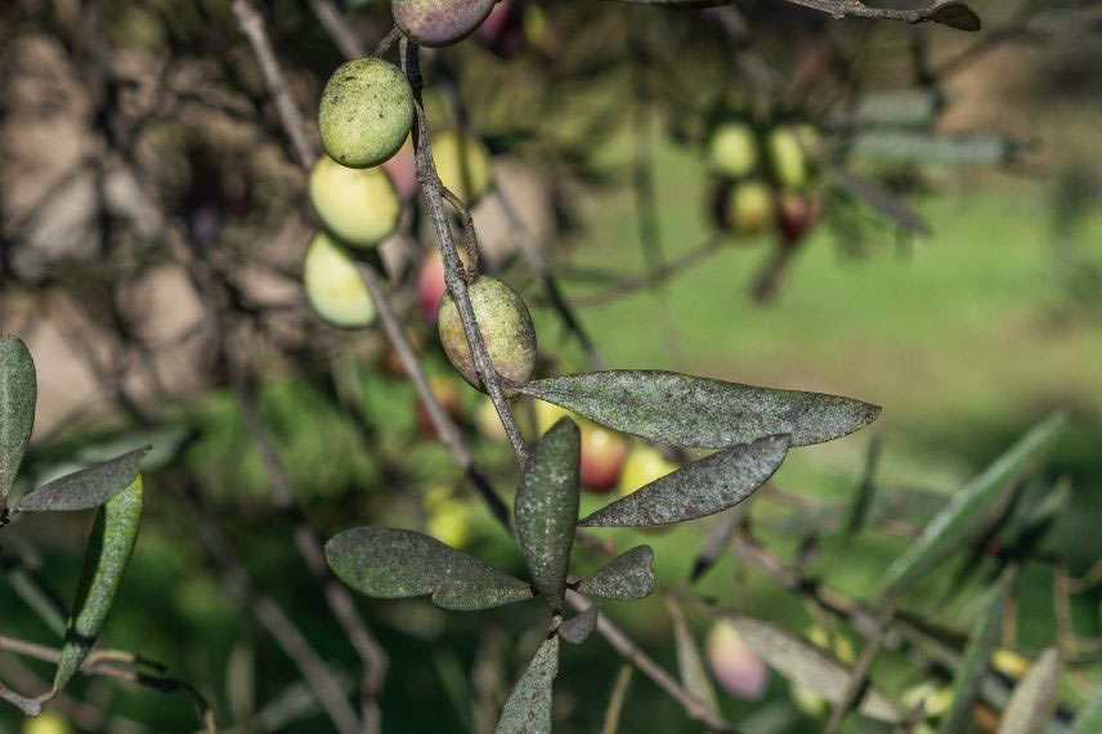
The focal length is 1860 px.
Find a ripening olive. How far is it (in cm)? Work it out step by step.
Pixel: (493, 330)
Edge pixels: (449, 291), (527, 380)
Size in the image = √((527 - 449)² + (380 - 291)²) = 118 px
Actual size ≈ 1.9 cm
Distance from the camera = focal length × actual size / size in the image = 1860 × 1.9 / 118 = 29.9 cm
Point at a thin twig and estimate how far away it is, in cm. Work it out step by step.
Pixel: (451, 251)
Edge pixels: (401, 43), (520, 460)
Size in the image = √((520 - 401)² + (460 - 43)²) = 434 px
Actual size ≈ 6.7 cm
Distance from the camera = focal length × actual size / size in the image = 1860 × 6.7 / 434 = 28.7 cm
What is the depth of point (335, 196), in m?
0.40
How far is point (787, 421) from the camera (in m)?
0.31
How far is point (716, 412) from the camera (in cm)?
31.0
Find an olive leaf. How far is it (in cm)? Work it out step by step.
Pixel: (702, 408)
Edge pixels: (516, 388), (874, 419)
Size in the image = √((874 - 516)² + (419 - 388)²) = 359 px
Actual size ≈ 6.0 cm
Distance from the camera = focal length × actual size / size in the image = 1860 × 6.0 / 359 = 31.1 cm
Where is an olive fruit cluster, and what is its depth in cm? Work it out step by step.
Pixel: (764, 179)
Edge pixels: (735, 120), (792, 242)
Size in the image = √((792 - 735)² + (242 - 120)²) = 135 px
Actual size ≈ 4.5 cm
Distance from the camera = focal length × actual size / size in the image = 1860 × 4.5 / 135 = 62.0 cm
